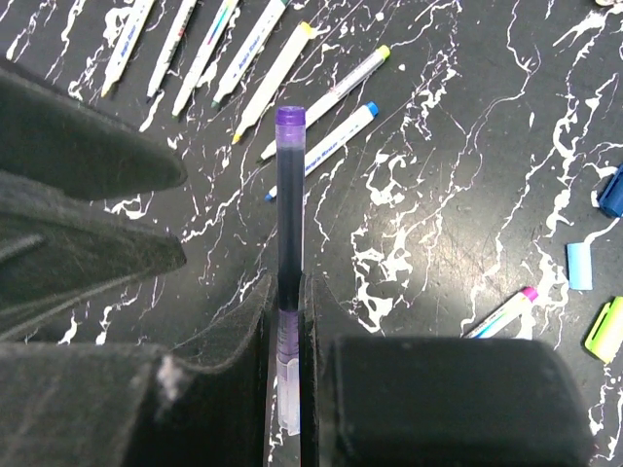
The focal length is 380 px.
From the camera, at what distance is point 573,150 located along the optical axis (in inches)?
10.25

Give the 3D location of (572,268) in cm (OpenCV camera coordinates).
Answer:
(17.2, 2.0, 25.0)

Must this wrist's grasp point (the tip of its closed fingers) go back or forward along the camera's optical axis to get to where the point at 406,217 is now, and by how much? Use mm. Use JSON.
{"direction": "forward", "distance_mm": 134}

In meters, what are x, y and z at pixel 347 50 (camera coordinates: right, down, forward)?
(0.028, -0.152, 0.309)

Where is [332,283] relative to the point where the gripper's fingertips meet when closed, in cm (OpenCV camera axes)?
(2.3, 1.9, 14.3)

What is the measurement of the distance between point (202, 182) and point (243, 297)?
105 mm

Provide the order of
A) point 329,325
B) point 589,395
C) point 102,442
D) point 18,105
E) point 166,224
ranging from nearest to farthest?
point 102,442 < point 329,325 < point 18,105 < point 589,395 < point 166,224

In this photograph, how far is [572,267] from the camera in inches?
9.85

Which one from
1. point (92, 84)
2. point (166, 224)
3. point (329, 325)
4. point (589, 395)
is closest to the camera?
point (329, 325)

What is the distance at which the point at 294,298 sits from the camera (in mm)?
146

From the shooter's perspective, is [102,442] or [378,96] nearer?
[102,442]

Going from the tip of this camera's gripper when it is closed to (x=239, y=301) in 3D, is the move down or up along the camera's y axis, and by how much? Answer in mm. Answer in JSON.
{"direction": "down", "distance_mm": 35}

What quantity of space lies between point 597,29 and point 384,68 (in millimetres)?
147

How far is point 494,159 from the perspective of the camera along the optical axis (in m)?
0.272

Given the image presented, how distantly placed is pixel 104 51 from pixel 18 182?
0.354 metres

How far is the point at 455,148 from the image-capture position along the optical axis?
28.0cm

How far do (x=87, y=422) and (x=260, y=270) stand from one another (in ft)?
0.916

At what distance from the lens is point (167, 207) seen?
335 mm

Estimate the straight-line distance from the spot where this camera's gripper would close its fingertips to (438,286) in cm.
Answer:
15.9

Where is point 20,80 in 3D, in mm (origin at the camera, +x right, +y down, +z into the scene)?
(-88, -47, 115)

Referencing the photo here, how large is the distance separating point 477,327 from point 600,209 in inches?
4.45

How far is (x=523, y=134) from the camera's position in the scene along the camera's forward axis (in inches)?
10.61

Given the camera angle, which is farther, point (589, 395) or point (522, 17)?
point (522, 17)

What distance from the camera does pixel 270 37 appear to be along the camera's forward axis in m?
0.328

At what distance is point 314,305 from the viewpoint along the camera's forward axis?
0.346 ft

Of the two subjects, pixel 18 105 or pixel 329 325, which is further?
pixel 18 105

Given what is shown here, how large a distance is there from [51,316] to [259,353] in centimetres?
6.6
